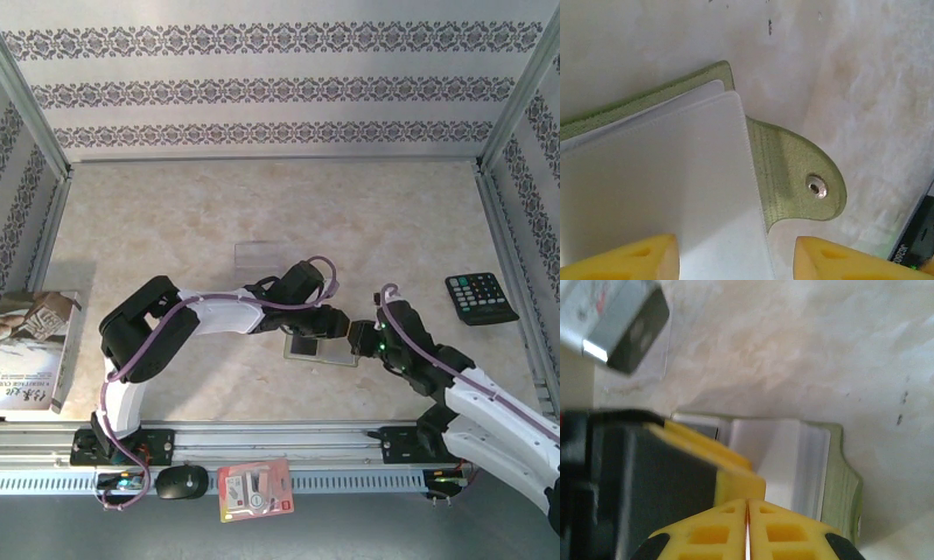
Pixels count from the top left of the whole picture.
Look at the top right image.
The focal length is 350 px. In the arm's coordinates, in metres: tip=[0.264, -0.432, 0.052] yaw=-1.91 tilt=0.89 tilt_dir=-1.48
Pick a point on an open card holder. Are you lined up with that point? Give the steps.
Open card holder: pixel (794, 169)
Where the gripper would land, going straight down: (703, 237)
Offset right in the image ≈ 0.052 m
Offset up in the image ≈ 0.011 m
Image right, in the arm's axes = (cos(yaw), sin(yaw)) = (cos(-1.91), sin(-1.91)) = (-0.333, -0.943)
Image up, in the arm's axes = (-sin(yaw), cos(yaw)) = (0.943, -0.333)
Move = offset right · image right + offset up · image up = 0.052 · (-0.333, -0.943) + 0.011 · (0.943, -0.333) = (-0.007, -0.053) m
New position = tip + move = (0.264, -0.432) + (-0.007, -0.053) = (0.257, -0.485) m
Distance to move = √((-0.007)² + (-0.053)²) = 0.053 m
Lined up (within 0.02 m)? 0.053 ≥ 0.02, so no
